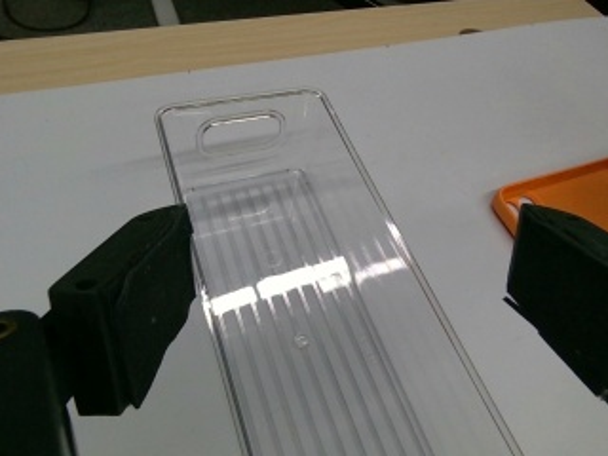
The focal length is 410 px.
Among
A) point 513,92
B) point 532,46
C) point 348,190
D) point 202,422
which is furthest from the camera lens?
point 532,46

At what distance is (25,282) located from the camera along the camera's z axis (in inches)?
9.55

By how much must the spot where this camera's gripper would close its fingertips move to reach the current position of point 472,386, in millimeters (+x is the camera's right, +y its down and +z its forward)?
(55, 65, 58)

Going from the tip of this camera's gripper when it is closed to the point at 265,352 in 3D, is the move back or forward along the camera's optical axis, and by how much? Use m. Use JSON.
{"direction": "forward", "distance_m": 0.124}

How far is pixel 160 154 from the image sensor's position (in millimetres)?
304

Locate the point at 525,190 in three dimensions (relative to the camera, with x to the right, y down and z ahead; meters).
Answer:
(0.181, -0.030, 0.326)

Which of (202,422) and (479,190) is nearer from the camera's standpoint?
(202,422)

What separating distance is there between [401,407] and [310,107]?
185 mm

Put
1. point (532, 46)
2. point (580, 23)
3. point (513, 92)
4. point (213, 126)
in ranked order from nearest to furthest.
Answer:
point (213, 126) → point (513, 92) → point (532, 46) → point (580, 23)

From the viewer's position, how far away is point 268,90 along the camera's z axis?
360 millimetres

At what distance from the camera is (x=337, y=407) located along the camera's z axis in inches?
8.81

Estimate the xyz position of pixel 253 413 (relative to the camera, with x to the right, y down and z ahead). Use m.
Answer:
(-0.026, 0.097, 0.218)

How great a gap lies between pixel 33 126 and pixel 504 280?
35.3 cm

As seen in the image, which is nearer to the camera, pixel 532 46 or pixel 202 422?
pixel 202 422

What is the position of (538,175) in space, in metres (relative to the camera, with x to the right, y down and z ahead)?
(0.202, -0.045, 0.342)

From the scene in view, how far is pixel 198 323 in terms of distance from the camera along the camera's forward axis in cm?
24.0

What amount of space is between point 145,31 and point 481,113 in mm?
333

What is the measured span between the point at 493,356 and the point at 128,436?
21.0cm

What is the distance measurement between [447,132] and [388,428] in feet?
0.819

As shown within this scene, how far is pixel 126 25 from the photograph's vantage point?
1377mm

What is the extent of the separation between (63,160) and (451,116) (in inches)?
12.37

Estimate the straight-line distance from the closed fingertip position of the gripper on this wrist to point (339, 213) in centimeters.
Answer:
18.4

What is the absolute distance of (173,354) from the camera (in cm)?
23.0

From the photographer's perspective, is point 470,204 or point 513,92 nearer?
point 470,204

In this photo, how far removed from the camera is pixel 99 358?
2.62 inches

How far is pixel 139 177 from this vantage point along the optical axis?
0.291 meters

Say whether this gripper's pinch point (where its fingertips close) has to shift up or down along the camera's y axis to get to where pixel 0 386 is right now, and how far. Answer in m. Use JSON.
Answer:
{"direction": "down", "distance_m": 0.018}
